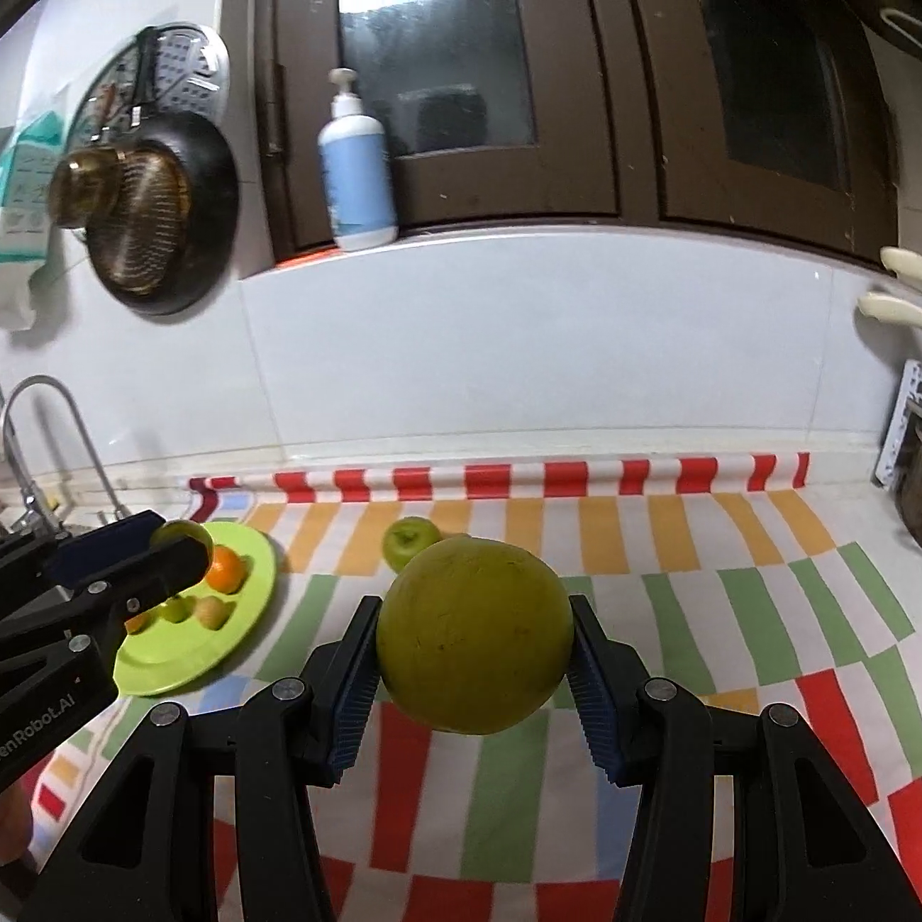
(1) the big yellow fruit at (476, 619) how wide
Solution: 1.8 in
(2) From the plate at (161, 657), how far is the green apple at (409, 536)?
Solution: 9.4 in
(3) What depth would a depth sensor at the camera report for the plate at (161, 657)?
Solution: 10.7 in
